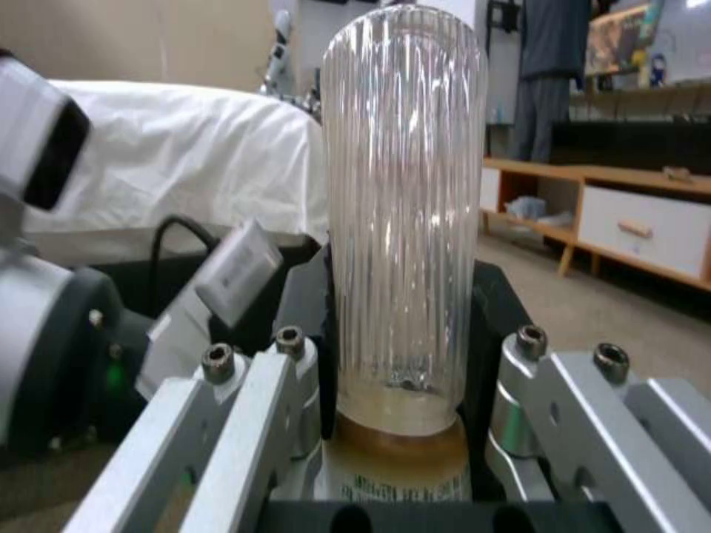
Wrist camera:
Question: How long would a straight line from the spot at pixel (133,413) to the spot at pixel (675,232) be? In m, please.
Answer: 1.6

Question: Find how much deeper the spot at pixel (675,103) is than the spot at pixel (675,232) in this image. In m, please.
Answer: 1.1

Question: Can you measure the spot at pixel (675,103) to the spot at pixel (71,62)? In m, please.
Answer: 4.8

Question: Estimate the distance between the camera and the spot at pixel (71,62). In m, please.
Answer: 3.2

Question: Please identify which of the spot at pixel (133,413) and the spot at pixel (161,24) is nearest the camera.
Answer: spot at pixel (133,413)

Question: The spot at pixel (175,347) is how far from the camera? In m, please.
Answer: 0.2

